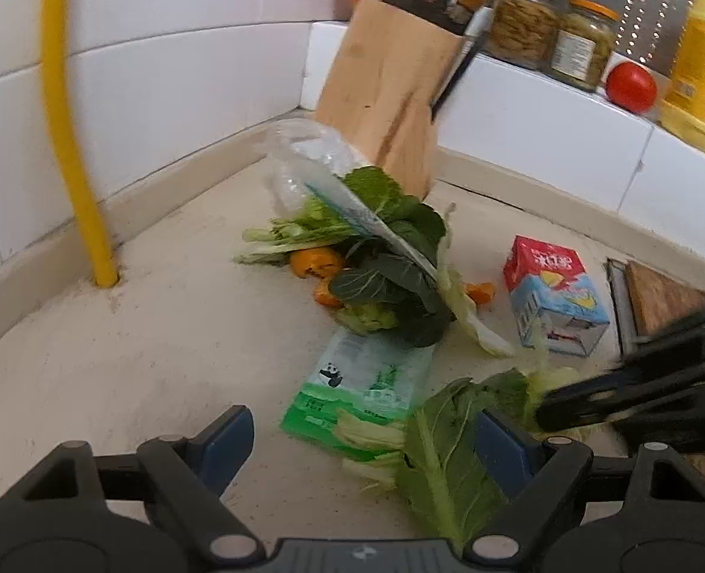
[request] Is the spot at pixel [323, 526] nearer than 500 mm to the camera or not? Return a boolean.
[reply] True
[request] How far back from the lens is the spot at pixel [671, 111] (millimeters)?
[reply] Around 406 mm.
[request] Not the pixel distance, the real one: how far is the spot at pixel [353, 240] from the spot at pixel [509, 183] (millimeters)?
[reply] Around 272 mm.
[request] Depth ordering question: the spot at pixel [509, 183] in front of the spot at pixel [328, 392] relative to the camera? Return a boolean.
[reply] False
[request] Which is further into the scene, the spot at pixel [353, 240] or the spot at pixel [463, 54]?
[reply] The spot at pixel [463, 54].
